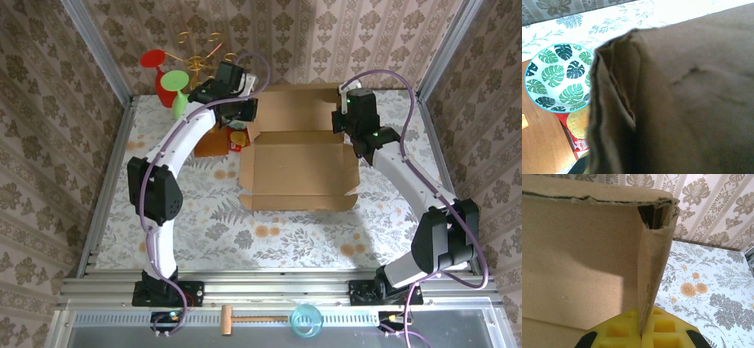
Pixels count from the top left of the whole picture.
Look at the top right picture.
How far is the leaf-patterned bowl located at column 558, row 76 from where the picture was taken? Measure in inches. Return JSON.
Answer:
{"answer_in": 10.8}
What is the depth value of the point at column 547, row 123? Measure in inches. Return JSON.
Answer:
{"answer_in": 9.8}
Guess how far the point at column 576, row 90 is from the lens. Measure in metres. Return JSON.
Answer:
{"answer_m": 0.277}
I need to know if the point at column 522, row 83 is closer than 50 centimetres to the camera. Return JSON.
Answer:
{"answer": true}
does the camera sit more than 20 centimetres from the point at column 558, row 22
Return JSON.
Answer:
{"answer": true}
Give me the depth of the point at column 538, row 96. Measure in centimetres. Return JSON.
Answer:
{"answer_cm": 22.9}
